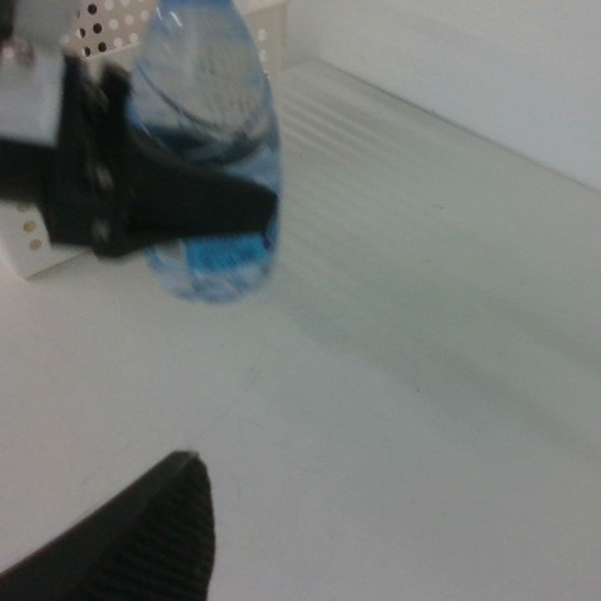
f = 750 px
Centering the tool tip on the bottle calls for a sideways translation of three inches left.
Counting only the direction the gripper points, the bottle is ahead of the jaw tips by eight inches.
